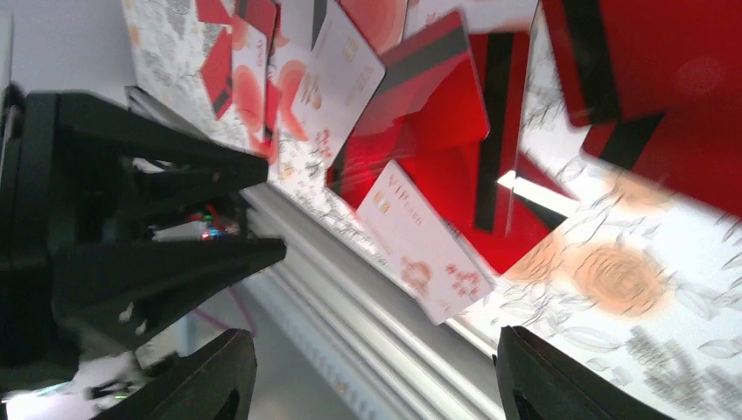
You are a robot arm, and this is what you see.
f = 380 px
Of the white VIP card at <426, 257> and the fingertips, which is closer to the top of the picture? The white VIP card at <426, 257>.
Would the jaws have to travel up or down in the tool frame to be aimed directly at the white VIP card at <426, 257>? Down.
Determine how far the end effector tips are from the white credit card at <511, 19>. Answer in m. 0.126 m.
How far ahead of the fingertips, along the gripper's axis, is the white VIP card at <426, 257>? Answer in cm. 10.9 cm.
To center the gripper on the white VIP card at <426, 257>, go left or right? Right.
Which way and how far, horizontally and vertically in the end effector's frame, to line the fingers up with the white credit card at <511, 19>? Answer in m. Right by 0.048 m and up by 0.077 m.
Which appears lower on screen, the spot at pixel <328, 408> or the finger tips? The spot at pixel <328, 408>.
